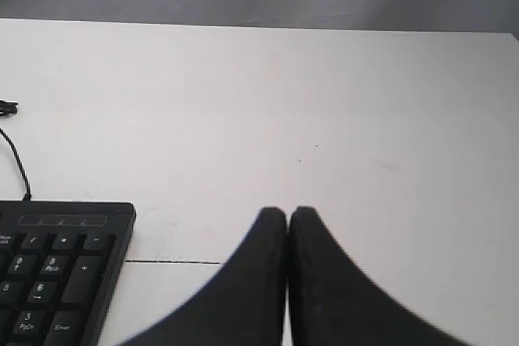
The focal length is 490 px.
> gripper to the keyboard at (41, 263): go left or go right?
Confirmed: left.
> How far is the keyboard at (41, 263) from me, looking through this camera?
Maybe 300 millimeters.
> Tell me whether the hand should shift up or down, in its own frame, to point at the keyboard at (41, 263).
It's down.
